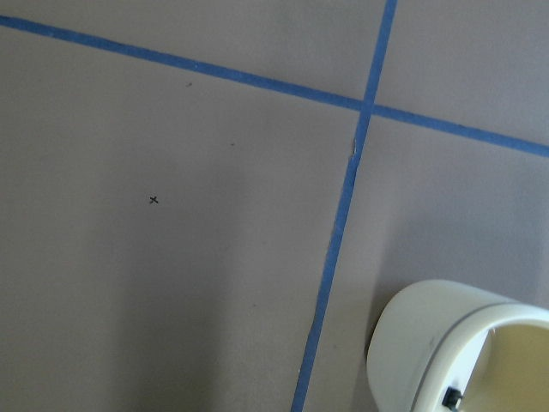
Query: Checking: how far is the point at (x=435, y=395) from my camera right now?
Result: Approximately 0.222 meters.
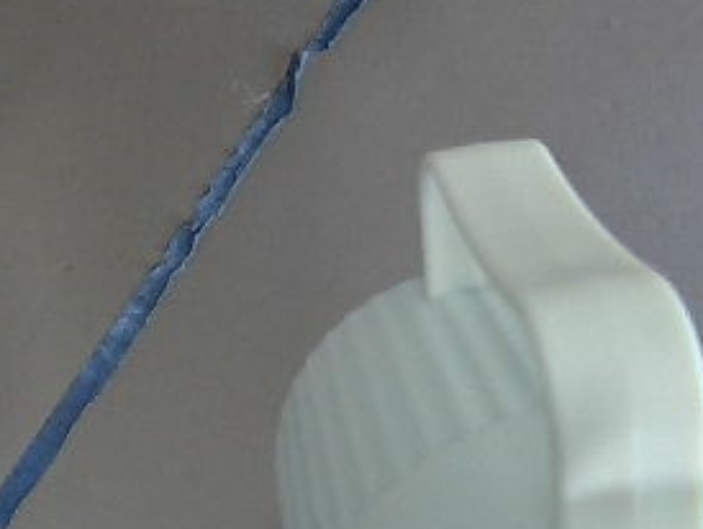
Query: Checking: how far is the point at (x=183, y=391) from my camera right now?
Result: Approximately 0.395 meters.
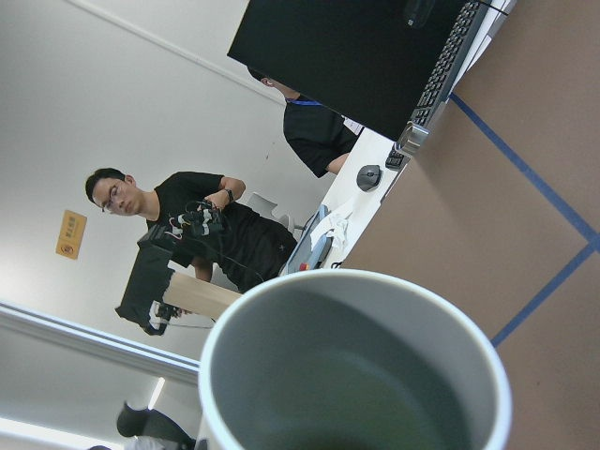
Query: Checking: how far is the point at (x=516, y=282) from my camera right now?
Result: Approximately 0.412 meters.
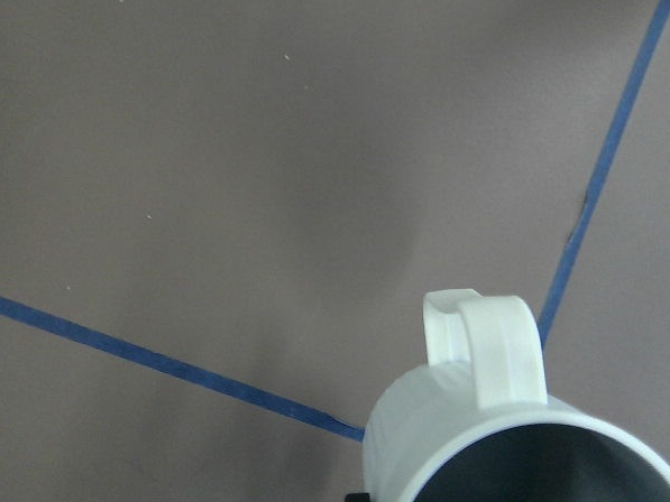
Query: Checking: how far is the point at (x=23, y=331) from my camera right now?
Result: Approximately 0.303 meters.
